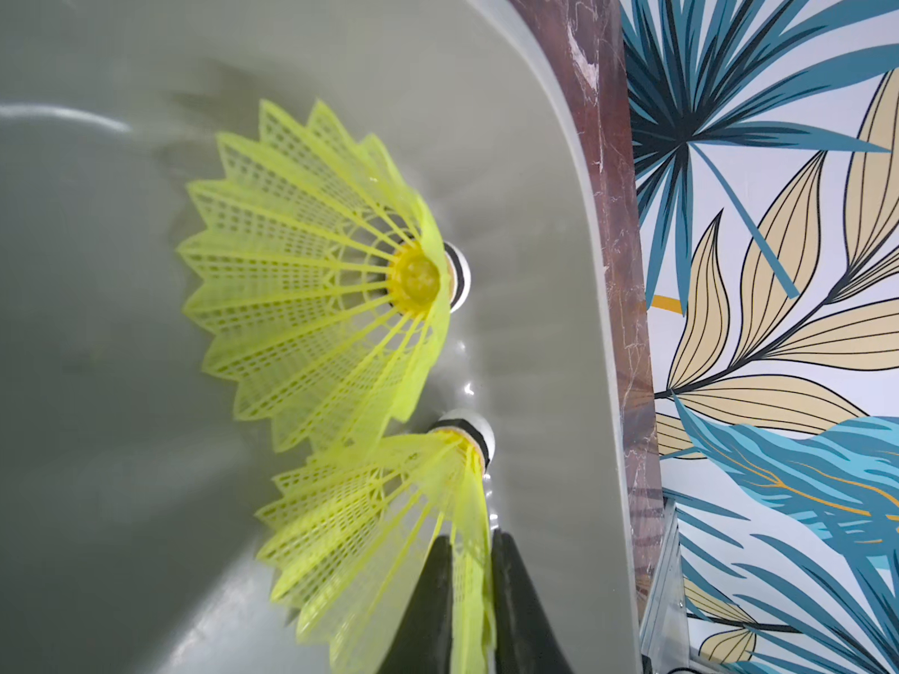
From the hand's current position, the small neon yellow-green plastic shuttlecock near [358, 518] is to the left.
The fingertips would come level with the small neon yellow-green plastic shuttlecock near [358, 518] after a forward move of 20 millimetres.
